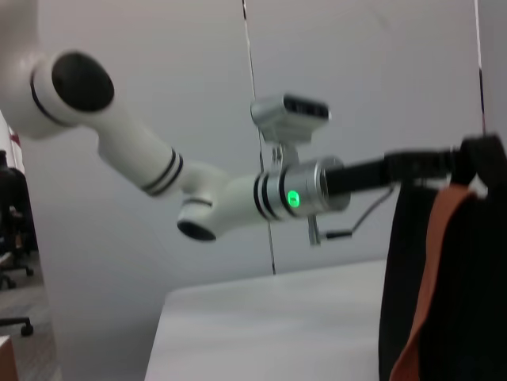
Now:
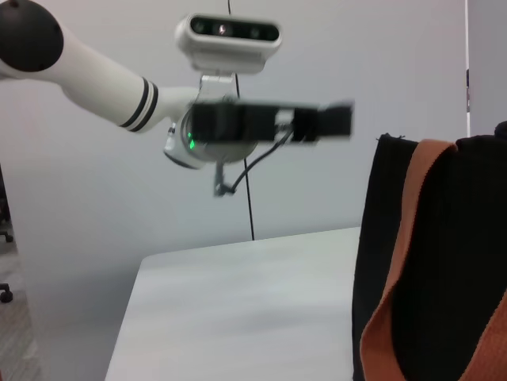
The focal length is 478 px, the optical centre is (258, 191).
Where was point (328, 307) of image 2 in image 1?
[352, 346]
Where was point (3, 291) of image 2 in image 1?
[24, 324]
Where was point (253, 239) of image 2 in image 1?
[274, 273]
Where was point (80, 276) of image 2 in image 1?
[105, 313]
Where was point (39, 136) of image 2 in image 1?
[69, 177]
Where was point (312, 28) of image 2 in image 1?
[330, 71]
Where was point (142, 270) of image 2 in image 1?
[167, 305]
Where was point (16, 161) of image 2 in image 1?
[47, 201]
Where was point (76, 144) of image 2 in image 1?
[104, 184]
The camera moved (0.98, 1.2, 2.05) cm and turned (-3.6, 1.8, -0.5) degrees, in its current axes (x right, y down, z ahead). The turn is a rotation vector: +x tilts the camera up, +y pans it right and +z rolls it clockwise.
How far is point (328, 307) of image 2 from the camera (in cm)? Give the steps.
In image 1: (352, 346)
Lens distortion: small
Without the rotation = (352, 346) rotated by (3.6, -1.8, 0.5) degrees = (334, 313)
Disparity in x = 334 - 328 = 6 px, too small to triangulate
Estimated depth ≈ 58.3 cm
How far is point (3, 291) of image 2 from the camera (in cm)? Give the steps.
In image 1: (24, 324)
Lens distortion: small
Without the rotation = (24, 324) rotated by (3.6, -1.8, 0.5) degrees = (8, 292)
Disparity in x = 8 - 3 = 5 px, too small to triangulate
Estimated depth ≈ 236.3 cm
